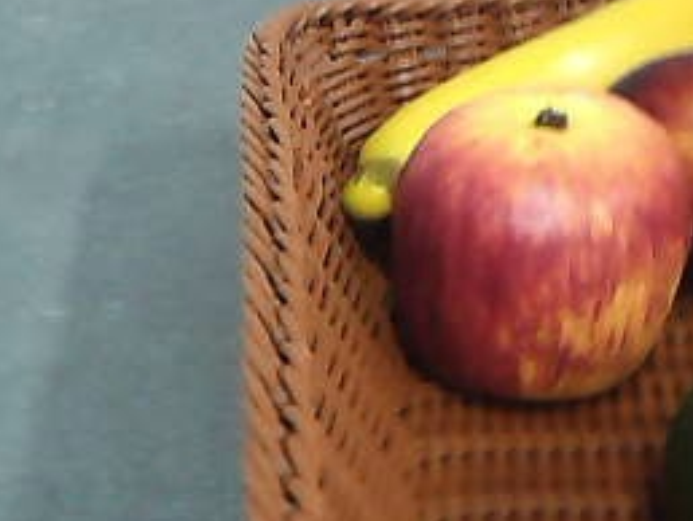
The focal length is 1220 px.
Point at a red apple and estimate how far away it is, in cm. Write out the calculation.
Position in the image: (543, 218)
Endpoints: (541, 89), (541, 398)
Apparent size = 398 - 89 = 309 px
Real size ≈ 7.4 cm
Depth = focal length * real size / apparent size = 1220 * 7.4 / 309 = 29.2 cm
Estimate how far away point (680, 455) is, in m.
0.242
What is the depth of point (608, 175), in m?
0.271
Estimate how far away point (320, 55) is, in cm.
38.7
